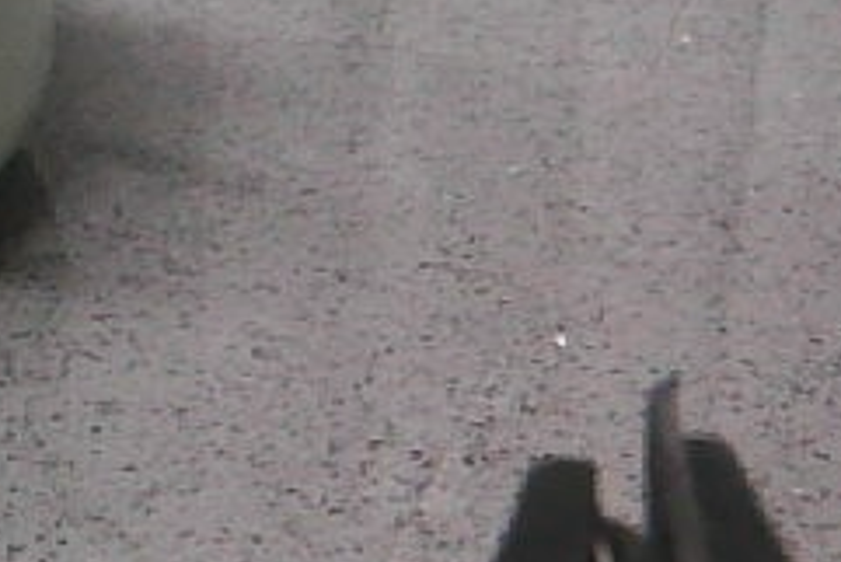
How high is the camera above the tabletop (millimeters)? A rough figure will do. 250 millimetres
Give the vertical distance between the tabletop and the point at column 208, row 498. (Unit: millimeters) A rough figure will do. 0 millimetres
